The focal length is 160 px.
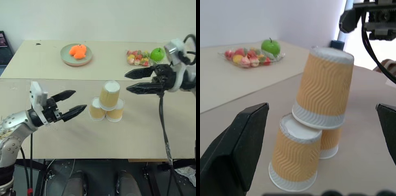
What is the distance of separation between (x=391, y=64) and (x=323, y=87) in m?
1.363

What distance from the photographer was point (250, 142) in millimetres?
75

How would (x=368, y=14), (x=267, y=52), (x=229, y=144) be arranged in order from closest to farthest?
(x=229, y=144) < (x=368, y=14) < (x=267, y=52)

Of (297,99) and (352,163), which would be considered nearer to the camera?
(297,99)

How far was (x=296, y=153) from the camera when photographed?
177 millimetres

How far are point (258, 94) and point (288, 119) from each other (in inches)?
9.16

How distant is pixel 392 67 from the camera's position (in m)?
1.277

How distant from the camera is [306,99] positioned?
7.14 inches

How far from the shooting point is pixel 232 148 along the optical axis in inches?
2.40

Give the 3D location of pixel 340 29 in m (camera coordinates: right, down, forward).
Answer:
(0.056, -0.090, 0.208)

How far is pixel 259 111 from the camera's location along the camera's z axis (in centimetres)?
8.8

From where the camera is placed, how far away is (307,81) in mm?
177

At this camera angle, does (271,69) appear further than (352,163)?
Yes

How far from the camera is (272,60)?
614mm

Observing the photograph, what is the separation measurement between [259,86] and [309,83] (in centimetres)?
29.8

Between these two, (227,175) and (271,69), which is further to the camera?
(271,69)

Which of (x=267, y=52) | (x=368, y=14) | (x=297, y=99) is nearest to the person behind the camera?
(x=297, y=99)

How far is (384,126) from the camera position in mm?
90

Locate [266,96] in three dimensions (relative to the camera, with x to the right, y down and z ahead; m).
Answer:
(-0.077, -0.005, 0.407)

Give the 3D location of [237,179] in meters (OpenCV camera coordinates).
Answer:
(-0.025, 0.034, 0.068)

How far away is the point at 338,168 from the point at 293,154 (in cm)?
10.2

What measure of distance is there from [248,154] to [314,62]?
0.120m
